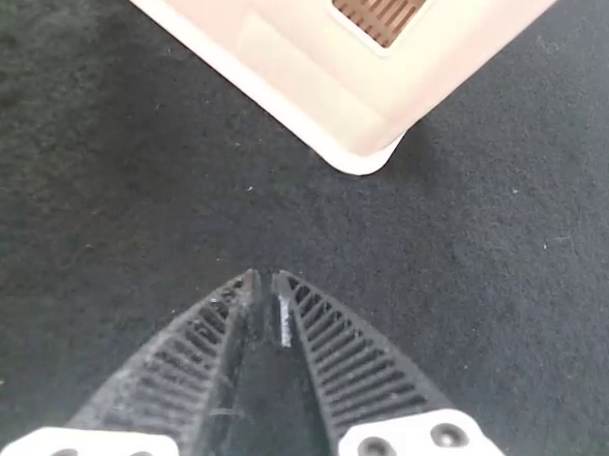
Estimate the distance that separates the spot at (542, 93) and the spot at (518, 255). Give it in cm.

~10.5cm

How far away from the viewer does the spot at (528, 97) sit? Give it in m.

~0.250m

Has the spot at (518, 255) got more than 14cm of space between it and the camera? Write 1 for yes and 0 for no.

1

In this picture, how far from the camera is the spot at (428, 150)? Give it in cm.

~21.0cm

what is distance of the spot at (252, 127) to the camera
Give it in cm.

~18.2cm

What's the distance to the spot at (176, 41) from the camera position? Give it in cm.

~18.3cm

